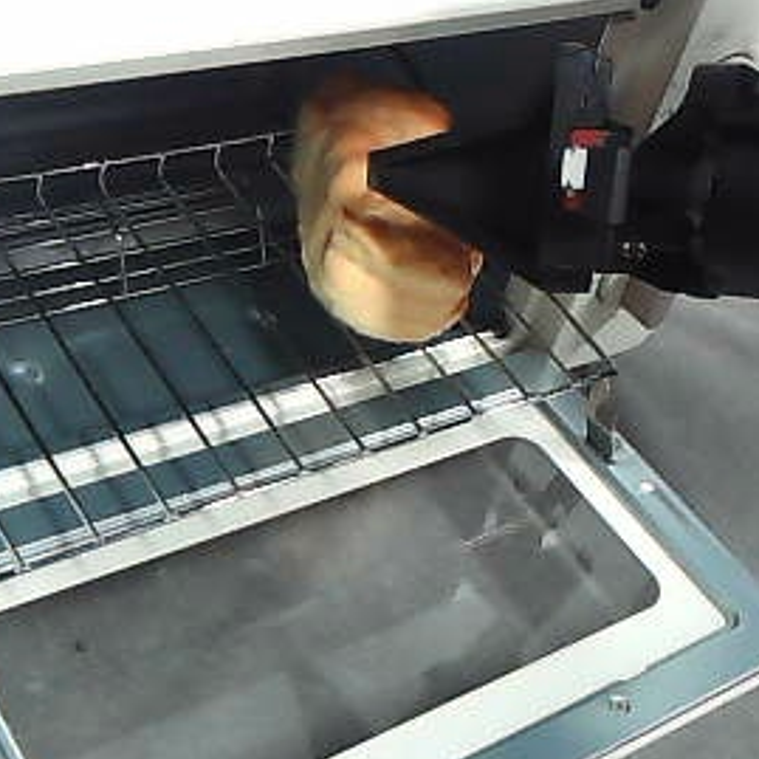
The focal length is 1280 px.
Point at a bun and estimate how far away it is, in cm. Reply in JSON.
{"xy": [362, 232], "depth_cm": 40.6}
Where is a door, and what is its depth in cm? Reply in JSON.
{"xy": [311, 681], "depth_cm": 43.7}
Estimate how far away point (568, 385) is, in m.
0.503
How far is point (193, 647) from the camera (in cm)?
43.5
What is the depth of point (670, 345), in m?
0.605
